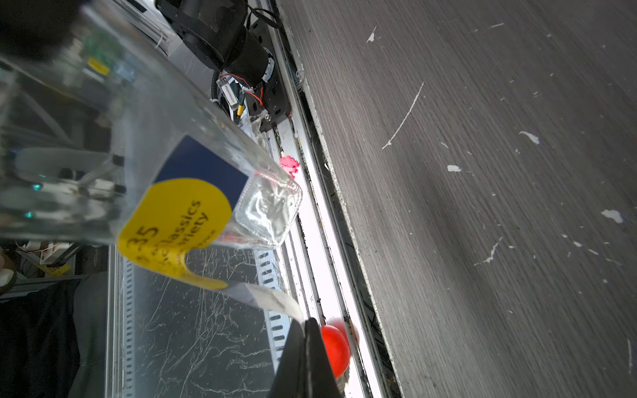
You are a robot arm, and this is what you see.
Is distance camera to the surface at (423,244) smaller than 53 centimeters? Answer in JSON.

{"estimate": true}

